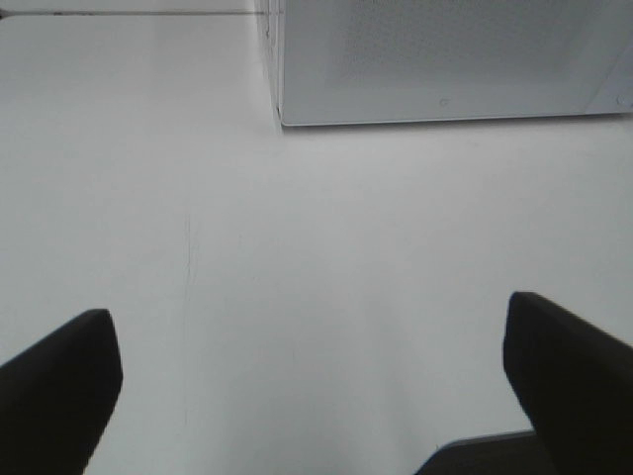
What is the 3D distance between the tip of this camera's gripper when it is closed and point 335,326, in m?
0.28

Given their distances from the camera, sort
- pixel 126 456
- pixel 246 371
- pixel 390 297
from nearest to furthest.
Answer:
1. pixel 126 456
2. pixel 246 371
3. pixel 390 297

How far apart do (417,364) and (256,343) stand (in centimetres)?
12.7

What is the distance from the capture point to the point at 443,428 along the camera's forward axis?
13.88 inches

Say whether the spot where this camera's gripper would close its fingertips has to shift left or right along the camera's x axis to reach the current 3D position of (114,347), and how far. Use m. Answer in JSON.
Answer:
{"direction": "left", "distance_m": 0.049}

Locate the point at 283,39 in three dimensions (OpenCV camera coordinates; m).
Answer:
(-0.029, -0.162, 0.448)

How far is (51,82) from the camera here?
56.9 centimetres

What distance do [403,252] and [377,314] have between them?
7.0cm

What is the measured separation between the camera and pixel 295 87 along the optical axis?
0.48 metres

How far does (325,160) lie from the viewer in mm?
517

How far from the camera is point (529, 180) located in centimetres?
51.7

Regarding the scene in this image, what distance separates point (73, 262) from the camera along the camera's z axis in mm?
419

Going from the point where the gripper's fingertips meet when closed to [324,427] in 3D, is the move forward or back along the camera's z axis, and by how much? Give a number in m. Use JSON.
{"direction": "forward", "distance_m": 0.226}

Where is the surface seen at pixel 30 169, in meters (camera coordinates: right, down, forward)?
(-0.278, -0.045, 0.482)

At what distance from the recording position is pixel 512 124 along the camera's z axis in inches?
22.56

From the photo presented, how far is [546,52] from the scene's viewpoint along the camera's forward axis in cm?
49.6

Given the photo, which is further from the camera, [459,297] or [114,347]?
[459,297]

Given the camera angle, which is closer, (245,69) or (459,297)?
(459,297)

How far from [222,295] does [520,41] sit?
37.3 cm

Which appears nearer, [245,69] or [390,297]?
[390,297]

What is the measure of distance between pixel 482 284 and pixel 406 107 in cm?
20.7

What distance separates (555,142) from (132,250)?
464mm

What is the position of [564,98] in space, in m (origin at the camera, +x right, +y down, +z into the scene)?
(0.277, -0.131, 0.548)

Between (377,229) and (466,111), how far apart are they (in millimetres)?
186

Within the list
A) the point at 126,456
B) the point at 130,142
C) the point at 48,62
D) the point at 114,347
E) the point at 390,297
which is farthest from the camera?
the point at 48,62

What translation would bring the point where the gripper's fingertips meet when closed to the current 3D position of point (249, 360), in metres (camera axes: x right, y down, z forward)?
(-0.050, 0.079, 0.254)

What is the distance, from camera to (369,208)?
18.87 inches
